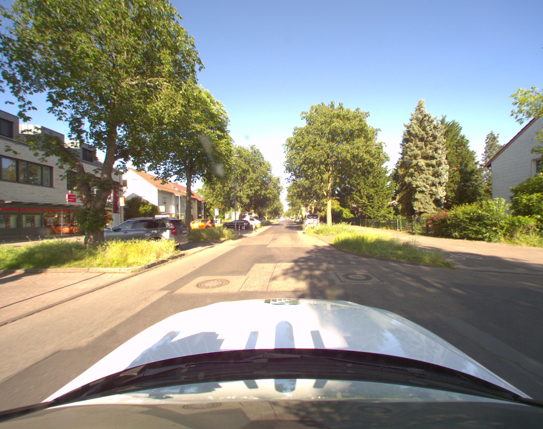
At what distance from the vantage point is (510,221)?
360 inches

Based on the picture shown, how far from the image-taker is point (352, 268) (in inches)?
252

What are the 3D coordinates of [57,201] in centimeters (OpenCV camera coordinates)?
(-1899, -117, 2006)

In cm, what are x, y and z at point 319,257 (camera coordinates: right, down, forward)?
(187, 164, 839)

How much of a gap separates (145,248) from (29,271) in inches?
125

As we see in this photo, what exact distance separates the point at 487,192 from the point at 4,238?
47615 mm

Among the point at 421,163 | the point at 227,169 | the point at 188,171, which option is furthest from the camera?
the point at 421,163

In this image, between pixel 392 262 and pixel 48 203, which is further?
pixel 48 203

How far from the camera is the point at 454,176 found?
102ft

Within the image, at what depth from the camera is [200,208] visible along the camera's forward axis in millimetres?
55108

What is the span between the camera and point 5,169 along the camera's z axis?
55.5 ft

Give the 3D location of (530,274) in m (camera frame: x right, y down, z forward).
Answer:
(6.71, 1.53, 5.37)

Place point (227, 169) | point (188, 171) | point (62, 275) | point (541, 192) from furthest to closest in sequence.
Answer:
point (188, 171)
point (227, 169)
point (541, 192)
point (62, 275)

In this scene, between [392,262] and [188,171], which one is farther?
[188,171]

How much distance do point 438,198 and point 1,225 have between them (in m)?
40.8

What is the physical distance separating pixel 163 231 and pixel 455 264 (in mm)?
11842

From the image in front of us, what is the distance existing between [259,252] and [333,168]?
12.1 m

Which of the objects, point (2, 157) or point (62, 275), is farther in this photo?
point (2, 157)

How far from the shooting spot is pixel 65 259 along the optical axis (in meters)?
7.83

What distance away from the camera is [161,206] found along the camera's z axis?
36.8 m

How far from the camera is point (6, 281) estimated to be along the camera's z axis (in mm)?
6176

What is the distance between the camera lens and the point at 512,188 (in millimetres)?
10068

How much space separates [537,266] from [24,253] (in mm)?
17732
